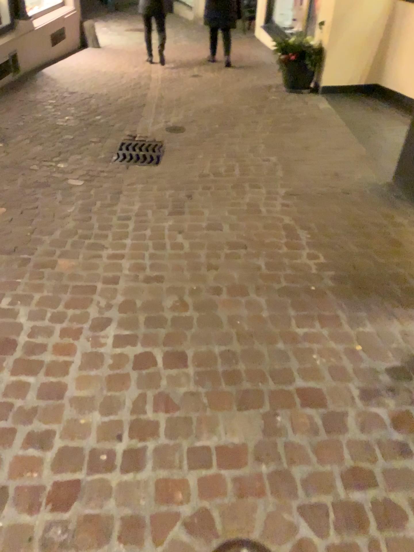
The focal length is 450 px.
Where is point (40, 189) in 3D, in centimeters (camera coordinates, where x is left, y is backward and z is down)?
(111, -304, -54)

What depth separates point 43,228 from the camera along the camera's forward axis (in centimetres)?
259

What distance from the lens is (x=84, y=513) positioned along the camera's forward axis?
123cm

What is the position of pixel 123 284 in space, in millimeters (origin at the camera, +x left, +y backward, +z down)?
(399, -2164, 70)

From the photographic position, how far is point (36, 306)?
1.99 metres

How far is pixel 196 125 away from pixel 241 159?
3.48 feet

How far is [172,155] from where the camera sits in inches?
148

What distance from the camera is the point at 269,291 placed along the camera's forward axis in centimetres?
215

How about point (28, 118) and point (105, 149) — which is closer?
point (105, 149)

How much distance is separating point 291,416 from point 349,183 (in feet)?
7.35

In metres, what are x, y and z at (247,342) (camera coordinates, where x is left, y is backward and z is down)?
(-0.17, -1.84, 0.30)

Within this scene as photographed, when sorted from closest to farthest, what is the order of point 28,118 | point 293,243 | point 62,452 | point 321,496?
point 321,496 → point 62,452 → point 293,243 → point 28,118

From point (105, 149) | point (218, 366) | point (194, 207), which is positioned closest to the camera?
point (218, 366)

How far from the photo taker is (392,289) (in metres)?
2.17

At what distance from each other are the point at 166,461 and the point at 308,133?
3688mm

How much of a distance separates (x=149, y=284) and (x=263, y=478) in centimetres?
110

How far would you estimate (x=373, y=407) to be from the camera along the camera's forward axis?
156 centimetres

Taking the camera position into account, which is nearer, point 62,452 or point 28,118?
point 62,452

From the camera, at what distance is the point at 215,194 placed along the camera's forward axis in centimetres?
310

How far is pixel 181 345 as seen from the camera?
1.82 m

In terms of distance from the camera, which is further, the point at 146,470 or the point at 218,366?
the point at 218,366

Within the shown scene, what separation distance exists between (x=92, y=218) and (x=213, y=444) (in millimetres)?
1727

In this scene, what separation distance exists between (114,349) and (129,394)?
25cm
